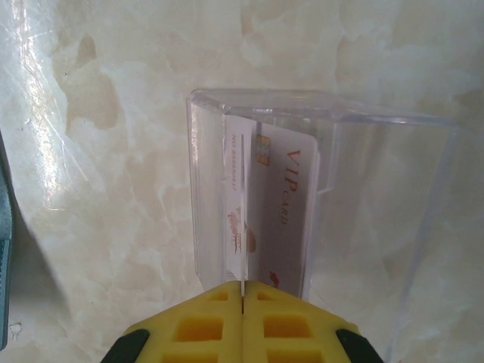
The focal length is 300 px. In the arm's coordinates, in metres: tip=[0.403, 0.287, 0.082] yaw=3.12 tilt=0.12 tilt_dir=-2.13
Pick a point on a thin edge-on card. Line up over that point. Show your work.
Thin edge-on card: pixel (236, 204)
Spot straight below the gripper: (237, 229)
Gap right in the picture ≈ 0.000 m
Gap up in the picture ≈ 0.011 m
Picture right, in the arm's axes = (cos(yaw), sin(yaw)) = (cos(3.12), sin(3.12)) = (-1.000, 0.022)
Picture up, in the arm's axes = (-sin(yaw), cos(yaw)) = (-0.022, -1.000)
Move = gap right × picture right + gap up × picture up = 0.000 × (-1.000, 0.022) + 0.011 × (-0.022, -1.000) = (0.000, -0.011) m
Target = tip + move = (0.403, 0.287) + (0.000, -0.011) = (0.403, 0.276) m
Distance to move = √(0.000² + (-0.011)²) = 0.011 m
Lined up to begin with (within 0.02 m)? 0.011 < 0.02, so yes
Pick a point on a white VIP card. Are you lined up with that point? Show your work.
White VIP card: pixel (287, 189)
Spot straight below the gripper: (237, 229)
Gap right in the picture ≈ 0.018 m
Gap up in the picture ≈ 0.026 m
Picture right, in the arm's axes = (cos(yaw), sin(yaw)) = (cos(3.12), sin(3.12)) = (-1.000, 0.022)
Picture up, in the arm's axes = (-sin(yaw), cos(yaw)) = (-0.022, -1.000)
Move = gap right × picture right + gap up × picture up = 0.018 × (-1.000, 0.022) + 0.026 × (-0.022, -1.000) = (-0.019, -0.026) m
Target = tip + move = (0.403, 0.287) + (-0.019, -0.026) = (0.384, 0.261) m
Distance to move = √((-0.019)² + (-0.026)²) = 0.032 m
Lined up (within 0.02 m)? 0.032 ≥ 0.02, so no
